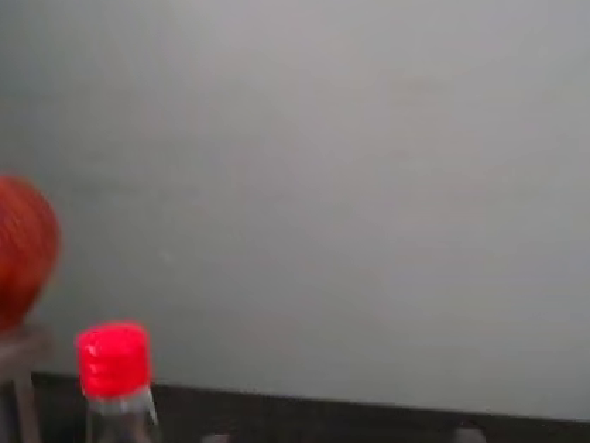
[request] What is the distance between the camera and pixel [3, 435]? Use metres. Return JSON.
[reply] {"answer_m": 0.263}
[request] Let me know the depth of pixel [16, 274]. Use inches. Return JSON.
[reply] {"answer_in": 10.3}
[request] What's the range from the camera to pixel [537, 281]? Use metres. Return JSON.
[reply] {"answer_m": 0.748}
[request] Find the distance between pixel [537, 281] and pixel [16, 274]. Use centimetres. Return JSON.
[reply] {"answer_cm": 67.3}
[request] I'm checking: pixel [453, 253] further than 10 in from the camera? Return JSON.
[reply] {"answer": true}
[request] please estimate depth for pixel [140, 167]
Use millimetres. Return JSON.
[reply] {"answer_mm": 835}
